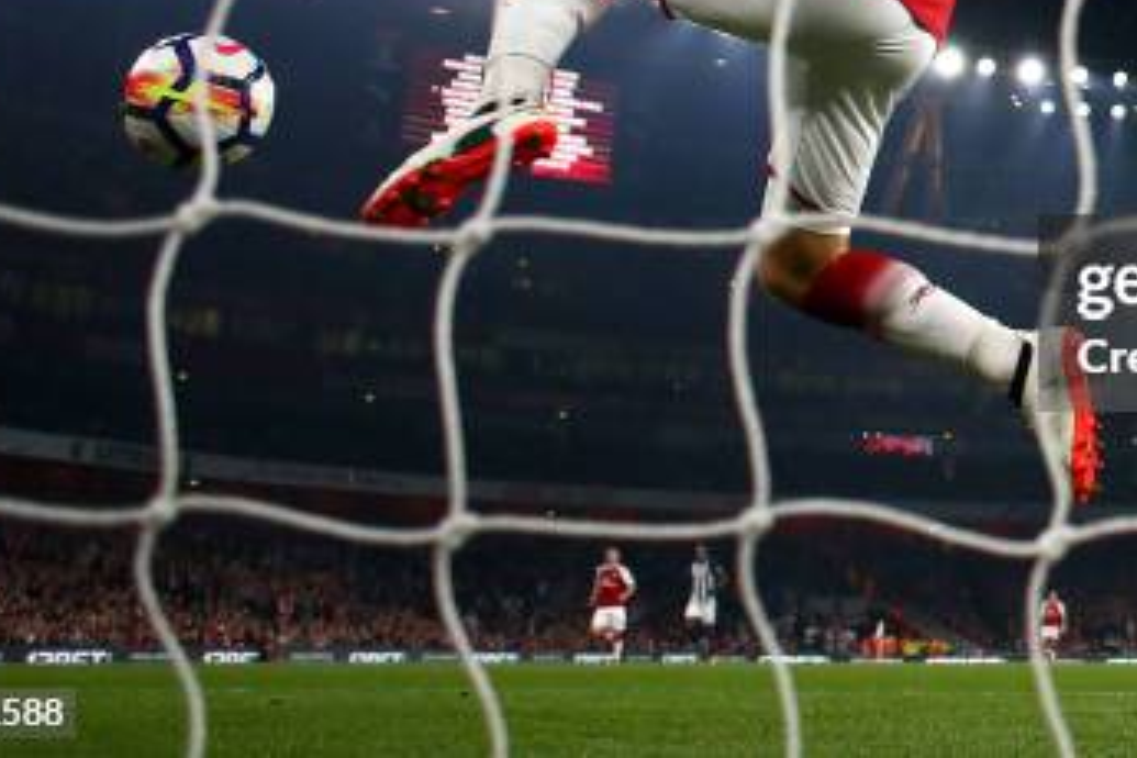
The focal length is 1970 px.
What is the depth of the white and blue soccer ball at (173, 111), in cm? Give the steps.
Edges: (119, 95), (277, 95)
True span ≈ 34.5 cm
Span in the image = 277 - 119 = 158 px
Distance from the camera = focal length * true span / span in the image = 1970 * 34.5 / 158 = 430.2 cm
